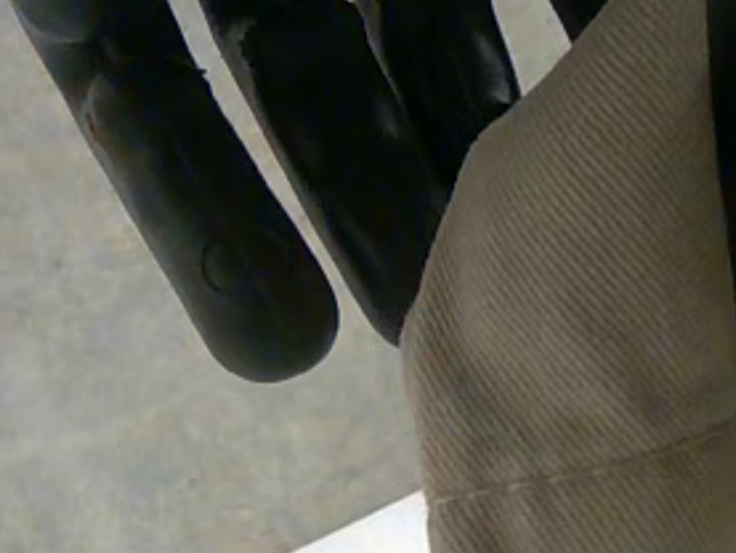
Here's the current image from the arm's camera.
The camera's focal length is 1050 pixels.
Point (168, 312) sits sixty-five centimetres from the camera.
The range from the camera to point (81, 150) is sixty-three centimetres.
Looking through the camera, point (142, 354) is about sixty-five centimetres away.
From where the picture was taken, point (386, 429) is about sixty-six centimetres away.
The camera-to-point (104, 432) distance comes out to sixty-six centimetres.
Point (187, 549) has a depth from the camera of sixty-seven centimetres.
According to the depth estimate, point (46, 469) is sixty-six centimetres from the camera.
